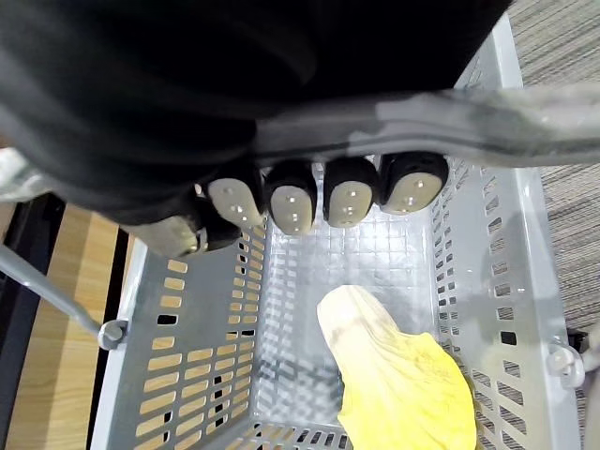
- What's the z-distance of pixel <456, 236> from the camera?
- About 23.7 centimetres
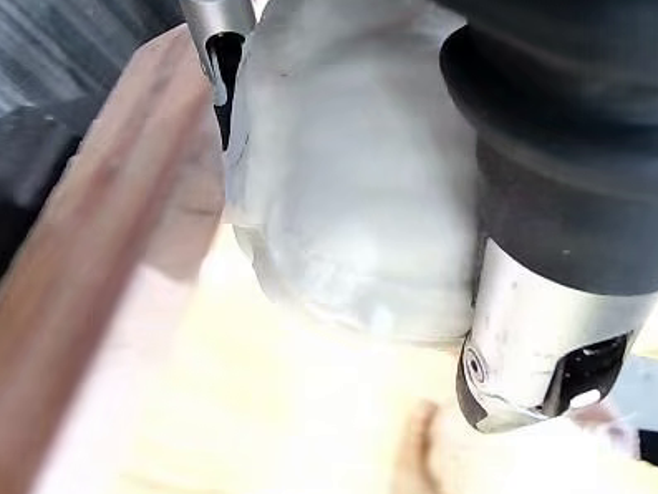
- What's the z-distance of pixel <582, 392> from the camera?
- About 7.1 centimetres
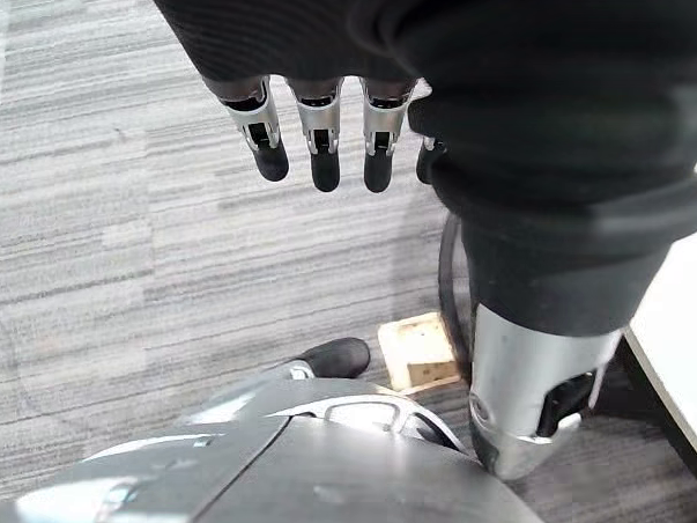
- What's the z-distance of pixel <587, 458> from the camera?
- About 53.8 centimetres
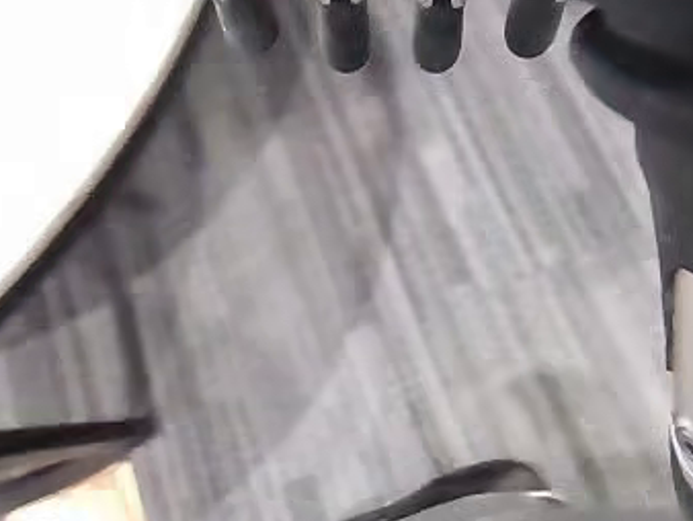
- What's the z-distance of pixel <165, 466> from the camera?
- About 60.0 centimetres
